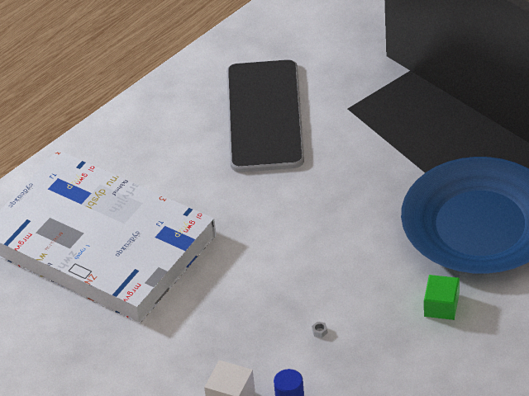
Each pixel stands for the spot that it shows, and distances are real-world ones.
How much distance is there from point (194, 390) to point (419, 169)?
1.116 feet

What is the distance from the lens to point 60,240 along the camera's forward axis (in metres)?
2.02

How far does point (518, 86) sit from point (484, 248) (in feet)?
0.56

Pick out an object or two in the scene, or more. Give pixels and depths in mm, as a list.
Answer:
- block [441,297]: 1945 mm
- book [101,235]: 2024 mm

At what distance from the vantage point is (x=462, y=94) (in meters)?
2.14

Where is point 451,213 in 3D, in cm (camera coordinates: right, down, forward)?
(17.9, 1.5, 204.2)

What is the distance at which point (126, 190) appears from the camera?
2.06m

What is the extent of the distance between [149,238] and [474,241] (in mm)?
307

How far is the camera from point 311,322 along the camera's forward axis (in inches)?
77.45

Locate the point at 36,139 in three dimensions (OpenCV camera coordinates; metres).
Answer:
(-0.364, -0.093, 3.412)

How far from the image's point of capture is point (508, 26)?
2.02 metres

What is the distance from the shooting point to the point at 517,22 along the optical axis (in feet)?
6.58

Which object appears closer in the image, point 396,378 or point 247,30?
point 396,378

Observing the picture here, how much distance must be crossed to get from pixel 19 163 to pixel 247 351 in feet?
4.89

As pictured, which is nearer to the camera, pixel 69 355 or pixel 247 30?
pixel 69 355

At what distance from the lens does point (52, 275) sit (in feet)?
6.61

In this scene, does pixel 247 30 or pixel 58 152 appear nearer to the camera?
pixel 58 152

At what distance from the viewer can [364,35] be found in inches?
87.72
